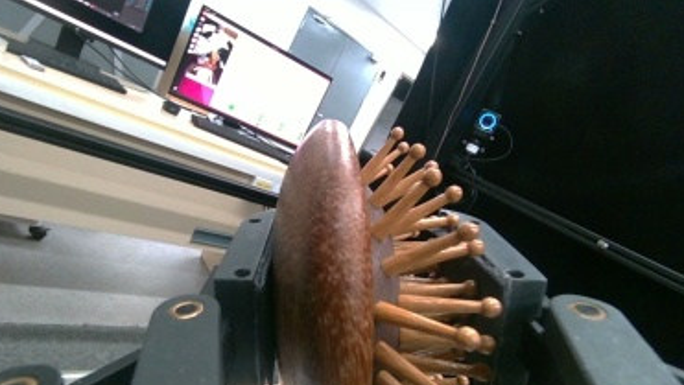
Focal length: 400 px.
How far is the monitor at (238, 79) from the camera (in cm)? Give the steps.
Real size ≈ 58.8 cm
Endpoints: (184, 49), (310, 119)
Size in pixels = √((310 − 184)² + (119 − 49)²) = 144 px
Distance from the camera = focal length × real size / size in pixels = 400 × 58.8 / 144 = 163.3 cm
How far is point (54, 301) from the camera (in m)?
1.38
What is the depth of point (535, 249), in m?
1.25
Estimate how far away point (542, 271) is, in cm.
123.4
